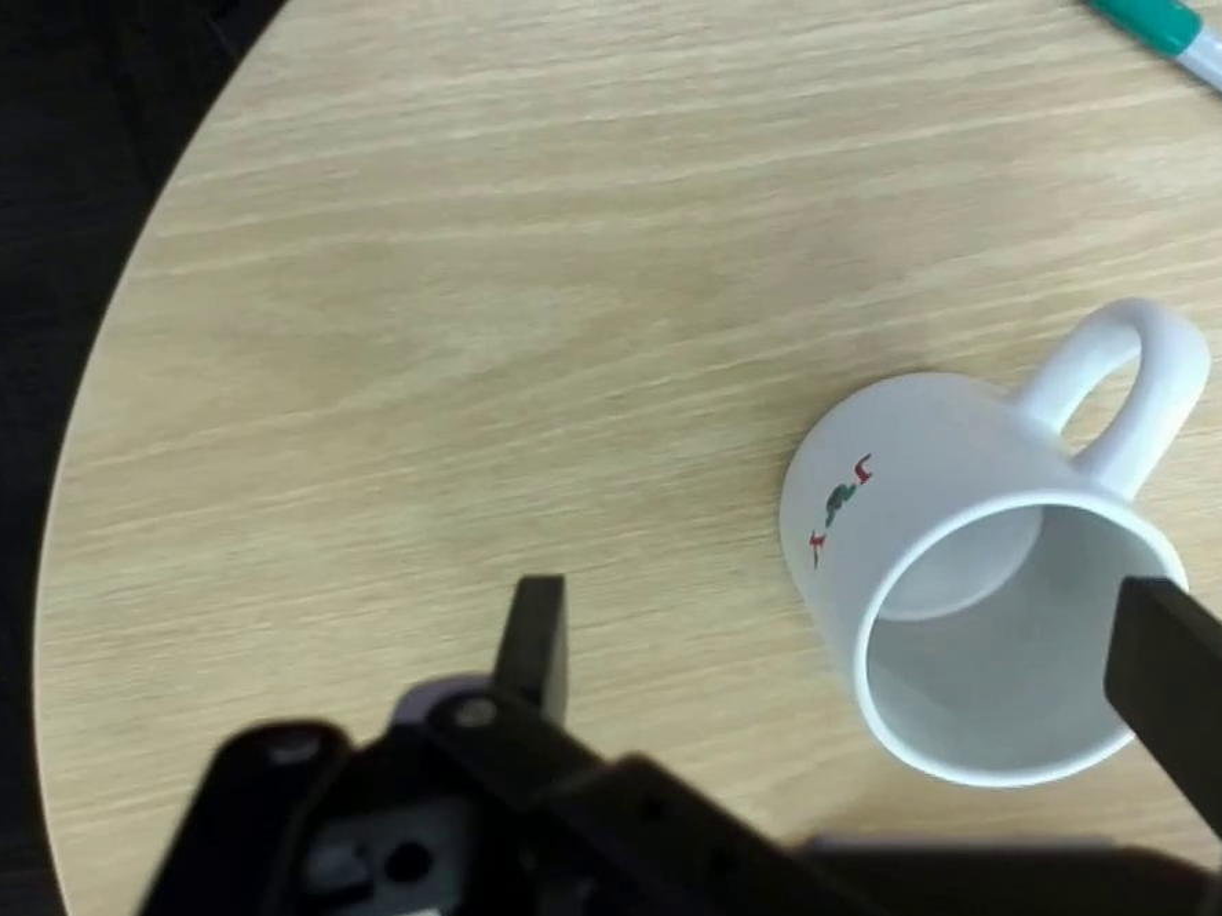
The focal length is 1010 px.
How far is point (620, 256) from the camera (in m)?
0.33
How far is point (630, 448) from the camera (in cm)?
35.3
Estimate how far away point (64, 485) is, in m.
0.35
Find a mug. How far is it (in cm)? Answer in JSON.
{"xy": [934, 624], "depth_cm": 37.5}
